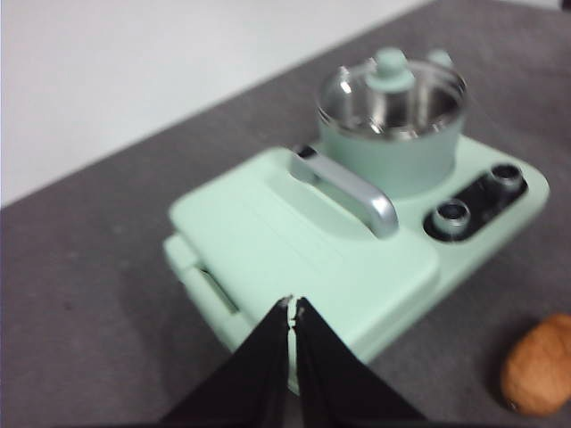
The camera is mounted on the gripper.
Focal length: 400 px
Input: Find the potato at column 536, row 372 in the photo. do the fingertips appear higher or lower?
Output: Higher
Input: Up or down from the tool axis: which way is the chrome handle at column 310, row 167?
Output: down
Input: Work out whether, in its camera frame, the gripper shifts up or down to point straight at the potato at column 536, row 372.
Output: down
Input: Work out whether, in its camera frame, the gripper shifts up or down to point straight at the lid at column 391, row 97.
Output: up
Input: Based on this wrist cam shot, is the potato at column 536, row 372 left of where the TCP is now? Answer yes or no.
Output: No
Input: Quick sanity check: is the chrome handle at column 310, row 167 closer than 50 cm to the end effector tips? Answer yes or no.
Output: Yes
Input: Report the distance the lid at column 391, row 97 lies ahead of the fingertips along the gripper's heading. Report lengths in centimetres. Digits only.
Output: 34.3
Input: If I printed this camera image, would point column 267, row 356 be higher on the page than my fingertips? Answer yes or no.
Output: No
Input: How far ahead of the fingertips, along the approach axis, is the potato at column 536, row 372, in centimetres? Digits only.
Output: 15.0
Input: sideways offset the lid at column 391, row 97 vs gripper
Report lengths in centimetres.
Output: 10.4 right
